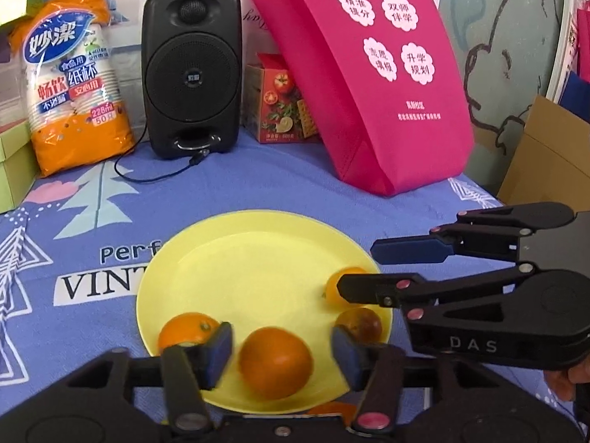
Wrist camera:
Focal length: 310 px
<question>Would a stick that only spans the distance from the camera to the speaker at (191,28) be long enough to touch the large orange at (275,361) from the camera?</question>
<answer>Yes</answer>
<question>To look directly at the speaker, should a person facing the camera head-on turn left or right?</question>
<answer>Right</answer>
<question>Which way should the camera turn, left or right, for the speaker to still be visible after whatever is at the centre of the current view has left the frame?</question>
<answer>Left</answer>
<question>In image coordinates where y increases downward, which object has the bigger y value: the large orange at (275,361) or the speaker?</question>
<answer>The large orange</answer>
